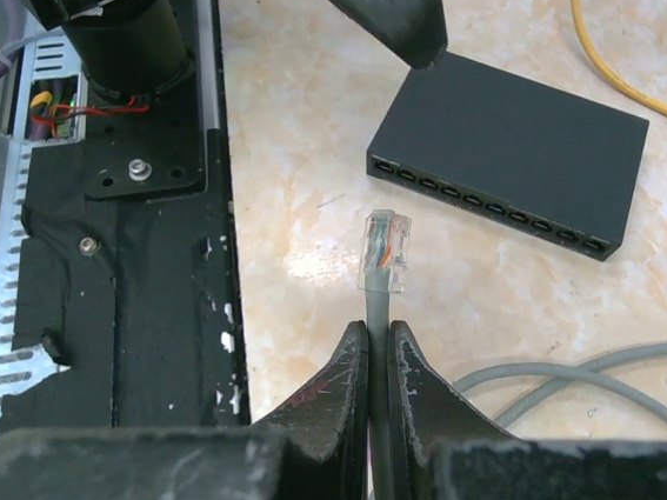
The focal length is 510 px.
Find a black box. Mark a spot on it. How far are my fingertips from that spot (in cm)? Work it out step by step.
Where the fingertips would meet: at (383, 333), depth ≈ 14.9 cm
Black box: at (491, 141), depth ≈ 31.5 cm
Forward = object depth − fingertip depth = 31.5 − 14.9 = 16.6 cm
Right of the fingertips ≈ 6.2 cm
Down from the fingertips ≈ -9.5 cm
Straight-line distance = √(forward² + right² + down²) = √(16.6² + 6.2² + (-9.5)²) = 20.1 cm
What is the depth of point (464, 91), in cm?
33.0
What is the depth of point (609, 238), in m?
0.291
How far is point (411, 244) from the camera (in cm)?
30.9
